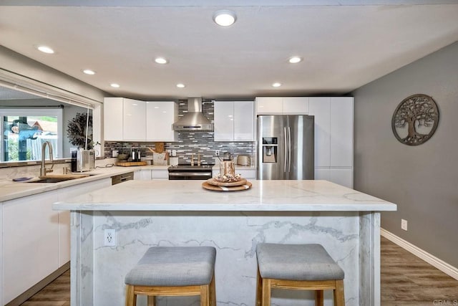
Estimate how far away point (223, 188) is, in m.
1.521
